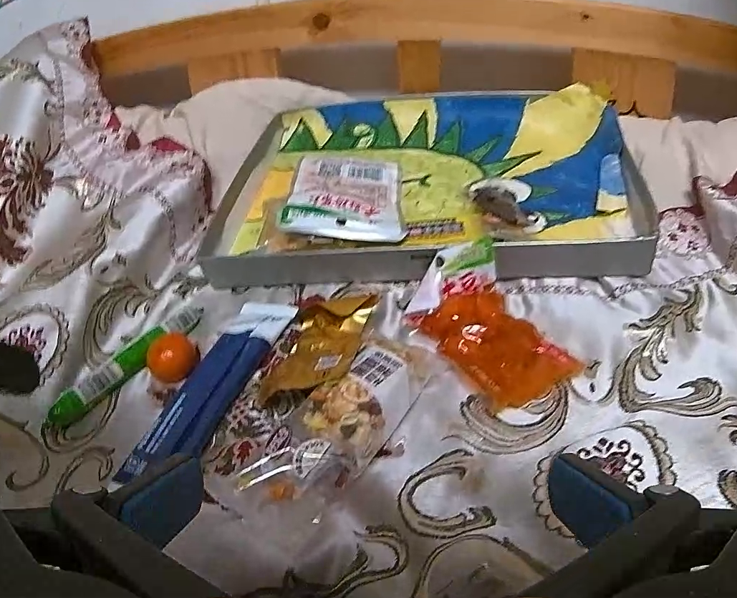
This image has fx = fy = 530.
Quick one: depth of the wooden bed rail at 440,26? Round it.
52 centimeters.
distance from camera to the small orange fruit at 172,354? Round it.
33 centimeters.
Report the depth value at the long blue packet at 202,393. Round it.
31 centimeters.
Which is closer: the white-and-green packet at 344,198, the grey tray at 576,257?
The grey tray.
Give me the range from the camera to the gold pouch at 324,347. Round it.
31 centimeters.
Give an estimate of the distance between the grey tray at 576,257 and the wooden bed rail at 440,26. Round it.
32 centimeters.
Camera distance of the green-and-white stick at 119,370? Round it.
33 centimeters.
